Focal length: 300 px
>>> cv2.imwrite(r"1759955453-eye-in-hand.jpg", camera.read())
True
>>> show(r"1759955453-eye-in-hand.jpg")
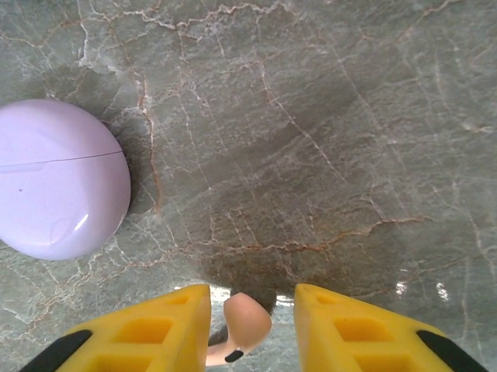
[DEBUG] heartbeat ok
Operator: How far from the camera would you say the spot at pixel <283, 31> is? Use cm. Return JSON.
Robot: {"result_cm": 8.2}
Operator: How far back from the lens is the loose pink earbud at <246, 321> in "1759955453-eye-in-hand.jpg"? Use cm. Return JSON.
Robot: {"result_cm": 8.6}
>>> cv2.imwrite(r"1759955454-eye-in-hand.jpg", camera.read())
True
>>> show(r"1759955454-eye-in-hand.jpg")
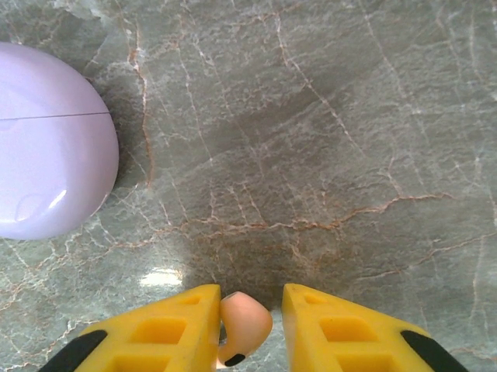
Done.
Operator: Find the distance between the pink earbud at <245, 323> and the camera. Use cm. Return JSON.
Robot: {"result_cm": 8.7}
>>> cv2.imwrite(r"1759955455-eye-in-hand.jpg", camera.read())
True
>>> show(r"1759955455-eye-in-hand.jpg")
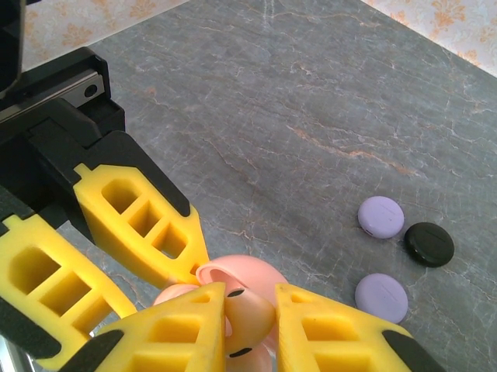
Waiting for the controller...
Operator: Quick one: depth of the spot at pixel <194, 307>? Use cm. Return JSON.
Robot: {"result_cm": 7.4}
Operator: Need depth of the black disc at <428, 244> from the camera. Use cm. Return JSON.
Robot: {"result_cm": 31.8}
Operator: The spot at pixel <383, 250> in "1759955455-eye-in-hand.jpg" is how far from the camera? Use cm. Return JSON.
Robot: {"result_cm": 33.6}
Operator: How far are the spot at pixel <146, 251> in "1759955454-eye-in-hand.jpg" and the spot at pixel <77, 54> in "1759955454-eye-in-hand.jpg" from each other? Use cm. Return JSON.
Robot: {"result_cm": 6.0}
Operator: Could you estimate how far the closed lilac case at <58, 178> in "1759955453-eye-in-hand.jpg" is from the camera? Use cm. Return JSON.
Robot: {"result_cm": 8.2}
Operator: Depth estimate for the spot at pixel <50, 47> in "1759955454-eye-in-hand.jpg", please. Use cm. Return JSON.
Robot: {"result_cm": 8.2}
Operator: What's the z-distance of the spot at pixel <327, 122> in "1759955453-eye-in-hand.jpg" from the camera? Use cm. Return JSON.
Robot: {"result_cm": 8.4}
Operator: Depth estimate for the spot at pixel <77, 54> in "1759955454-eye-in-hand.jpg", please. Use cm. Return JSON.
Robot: {"result_cm": 8.2}
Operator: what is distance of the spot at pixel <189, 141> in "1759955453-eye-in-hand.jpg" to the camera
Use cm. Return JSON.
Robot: {"result_cm": 9.4}
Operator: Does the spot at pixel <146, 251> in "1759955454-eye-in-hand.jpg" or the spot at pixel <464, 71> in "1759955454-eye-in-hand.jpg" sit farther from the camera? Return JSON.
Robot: {"result": "spot at pixel <146, 251> in \"1759955454-eye-in-hand.jpg\""}
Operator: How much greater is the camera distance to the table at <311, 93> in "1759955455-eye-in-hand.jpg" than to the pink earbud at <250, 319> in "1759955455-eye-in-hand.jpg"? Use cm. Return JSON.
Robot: {"result_cm": 37.1}
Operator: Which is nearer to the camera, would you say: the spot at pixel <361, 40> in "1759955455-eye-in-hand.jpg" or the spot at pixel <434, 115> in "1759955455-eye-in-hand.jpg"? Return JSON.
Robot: {"result": "spot at pixel <434, 115> in \"1759955455-eye-in-hand.jpg\""}
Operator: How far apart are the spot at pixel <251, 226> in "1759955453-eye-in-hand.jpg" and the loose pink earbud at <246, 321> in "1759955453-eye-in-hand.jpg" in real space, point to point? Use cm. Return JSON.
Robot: {"result_cm": 2.8}
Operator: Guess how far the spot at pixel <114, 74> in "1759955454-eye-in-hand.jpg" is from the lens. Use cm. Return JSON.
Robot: {"result_cm": 8.2}
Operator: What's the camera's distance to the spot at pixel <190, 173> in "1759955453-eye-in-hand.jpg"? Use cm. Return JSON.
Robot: {"result_cm": 9.6}
